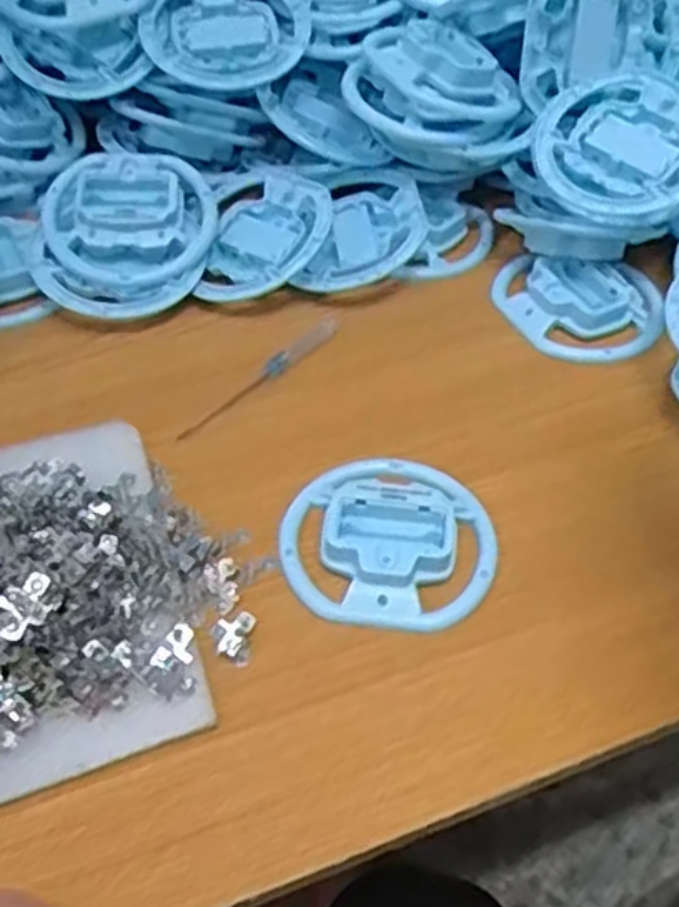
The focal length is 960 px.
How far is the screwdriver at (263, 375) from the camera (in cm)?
54.2
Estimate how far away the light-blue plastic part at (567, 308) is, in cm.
57.7
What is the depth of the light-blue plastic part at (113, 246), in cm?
58.7
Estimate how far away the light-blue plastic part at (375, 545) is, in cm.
46.2
